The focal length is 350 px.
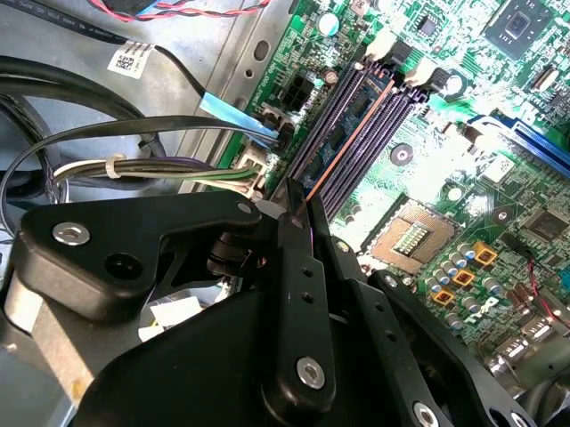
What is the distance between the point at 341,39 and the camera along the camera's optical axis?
152 millimetres

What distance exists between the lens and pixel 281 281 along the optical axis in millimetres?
83

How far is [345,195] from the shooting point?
184mm

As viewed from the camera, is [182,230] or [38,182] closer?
[182,230]

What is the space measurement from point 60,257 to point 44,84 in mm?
93

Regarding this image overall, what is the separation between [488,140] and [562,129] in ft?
0.130

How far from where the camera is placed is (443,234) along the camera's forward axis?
0.666 feet

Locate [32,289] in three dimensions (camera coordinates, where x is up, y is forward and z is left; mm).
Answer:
(-14, 65, 47)

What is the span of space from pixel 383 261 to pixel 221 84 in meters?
0.135

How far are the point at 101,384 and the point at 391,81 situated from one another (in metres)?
0.152

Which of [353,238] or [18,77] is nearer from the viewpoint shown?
[18,77]

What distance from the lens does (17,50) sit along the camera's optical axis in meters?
0.159

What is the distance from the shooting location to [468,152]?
0.180 m

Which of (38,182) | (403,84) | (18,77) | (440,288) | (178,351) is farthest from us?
(440,288)

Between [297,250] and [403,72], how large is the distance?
101mm

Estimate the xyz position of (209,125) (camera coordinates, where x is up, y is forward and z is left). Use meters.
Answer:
(0.033, 0.133, 0.028)

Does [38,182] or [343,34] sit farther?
[38,182]

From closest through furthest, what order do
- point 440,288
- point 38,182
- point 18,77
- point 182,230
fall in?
point 182,230
point 18,77
point 38,182
point 440,288

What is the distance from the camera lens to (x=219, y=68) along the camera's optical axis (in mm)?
168

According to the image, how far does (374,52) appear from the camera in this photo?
142 millimetres

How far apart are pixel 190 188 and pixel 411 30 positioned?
0.133 m

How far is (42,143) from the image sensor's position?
0.121m

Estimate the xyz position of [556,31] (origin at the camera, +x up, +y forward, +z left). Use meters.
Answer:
(0.080, 0.153, -0.120)
